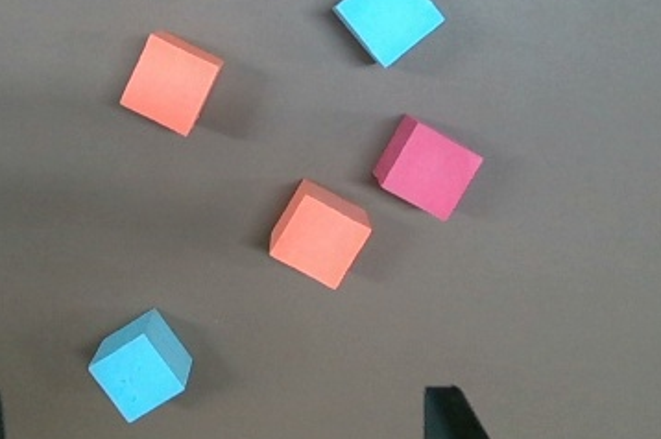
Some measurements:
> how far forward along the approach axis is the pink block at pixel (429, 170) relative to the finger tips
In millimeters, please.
395 mm forward.
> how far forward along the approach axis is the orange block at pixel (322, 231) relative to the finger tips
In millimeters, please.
405 mm forward.
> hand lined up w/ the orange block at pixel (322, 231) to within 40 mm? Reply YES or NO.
NO
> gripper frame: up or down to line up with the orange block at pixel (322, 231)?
It's down.
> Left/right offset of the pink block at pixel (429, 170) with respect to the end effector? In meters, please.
That's 0.145 m right.
